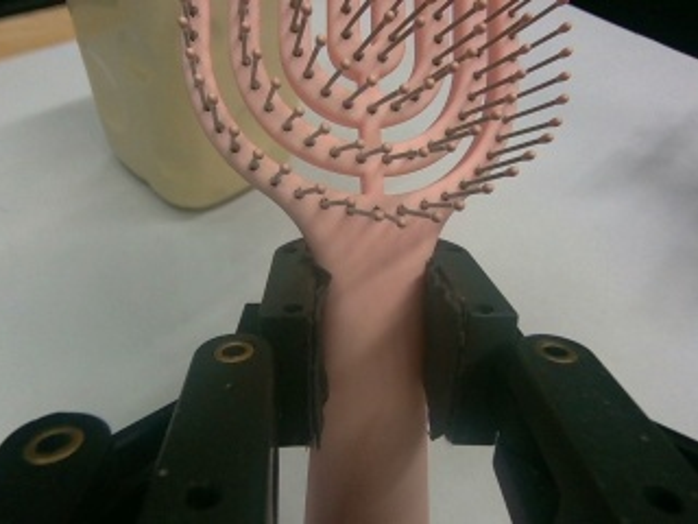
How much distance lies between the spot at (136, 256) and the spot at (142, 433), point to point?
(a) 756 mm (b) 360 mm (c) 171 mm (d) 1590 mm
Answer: c
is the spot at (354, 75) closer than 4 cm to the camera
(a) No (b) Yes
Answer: a
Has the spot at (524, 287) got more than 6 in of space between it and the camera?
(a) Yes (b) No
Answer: a
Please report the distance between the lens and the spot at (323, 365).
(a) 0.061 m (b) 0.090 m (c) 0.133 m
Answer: b
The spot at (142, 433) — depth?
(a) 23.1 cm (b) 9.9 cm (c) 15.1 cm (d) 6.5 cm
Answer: d
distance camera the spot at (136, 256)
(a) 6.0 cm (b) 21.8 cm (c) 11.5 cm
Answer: b
